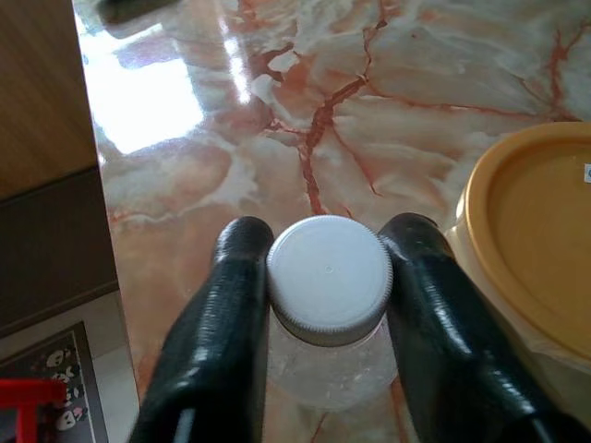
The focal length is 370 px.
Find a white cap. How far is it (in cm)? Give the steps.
Pixel: (329, 267)
Endpoints: (329, 216), (329, 345)
Size in pixels = 345 - 216 = 129 px
Real size ≈ 3.1 cm
Distance = focal length · real size / size in pixels = 370 · 3.1 / 129 = 8.9 cm
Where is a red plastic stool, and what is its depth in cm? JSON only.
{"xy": [21, 396], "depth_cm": 77.2}
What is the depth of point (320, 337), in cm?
8.1
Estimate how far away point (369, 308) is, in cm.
8.1
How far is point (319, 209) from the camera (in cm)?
25.9
